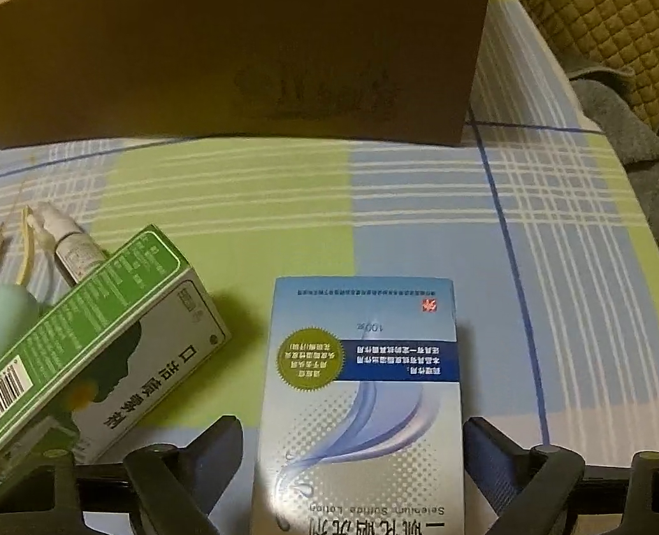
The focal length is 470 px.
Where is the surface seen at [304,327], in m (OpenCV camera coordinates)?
(-0.007, 0.017, 0.138)

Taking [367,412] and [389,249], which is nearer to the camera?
[367,412]

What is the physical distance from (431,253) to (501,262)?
34 millimetres

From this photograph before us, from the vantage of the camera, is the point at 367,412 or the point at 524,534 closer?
the point at 524,534

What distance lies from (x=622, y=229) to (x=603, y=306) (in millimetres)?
54

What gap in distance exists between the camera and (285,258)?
225 mm

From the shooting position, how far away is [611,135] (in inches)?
20.29

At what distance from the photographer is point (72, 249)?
20.9 cm

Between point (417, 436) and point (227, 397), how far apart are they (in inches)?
3.81

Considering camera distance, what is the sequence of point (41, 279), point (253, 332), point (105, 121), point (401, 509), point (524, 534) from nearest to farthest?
1. point (524, 534)
2. point (401, 509)
3. point (253, 332)
4. point (41, 279)
5. point (105, 121)

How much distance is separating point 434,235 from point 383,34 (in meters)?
0.100

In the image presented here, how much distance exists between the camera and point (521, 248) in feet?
0.716

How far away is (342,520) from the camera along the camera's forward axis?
0.108 meters

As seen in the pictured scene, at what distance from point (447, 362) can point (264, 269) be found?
0.380 ft

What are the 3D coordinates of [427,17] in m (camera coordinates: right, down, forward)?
(0.042, -0.113, 0.190)

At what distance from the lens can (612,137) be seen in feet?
1.691

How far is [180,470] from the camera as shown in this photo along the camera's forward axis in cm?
9.3

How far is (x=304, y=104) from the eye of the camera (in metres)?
0.247

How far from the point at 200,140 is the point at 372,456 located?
0.733ft

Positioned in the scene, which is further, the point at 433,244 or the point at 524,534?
the point at 433,244

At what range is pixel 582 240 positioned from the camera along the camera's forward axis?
0.718 feet

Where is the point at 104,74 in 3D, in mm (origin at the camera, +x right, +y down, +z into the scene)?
(-129, -113, 237)

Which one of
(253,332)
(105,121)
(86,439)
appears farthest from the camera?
(105,121)
